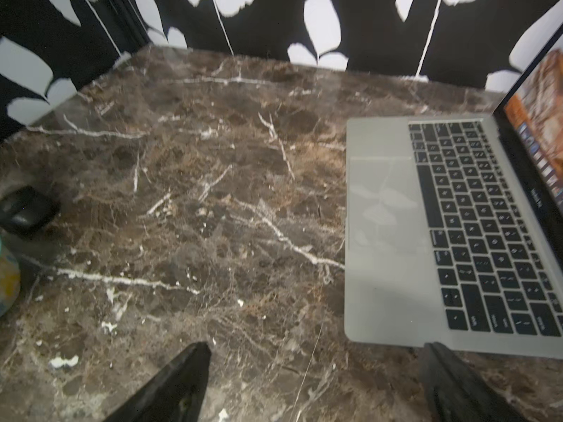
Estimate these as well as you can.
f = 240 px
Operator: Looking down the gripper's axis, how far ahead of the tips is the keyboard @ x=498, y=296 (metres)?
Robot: 0.110m
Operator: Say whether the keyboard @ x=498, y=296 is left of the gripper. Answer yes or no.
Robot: no
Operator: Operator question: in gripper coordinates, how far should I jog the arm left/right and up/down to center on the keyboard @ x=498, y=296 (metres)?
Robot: right by 0.176m, down by 0.077m
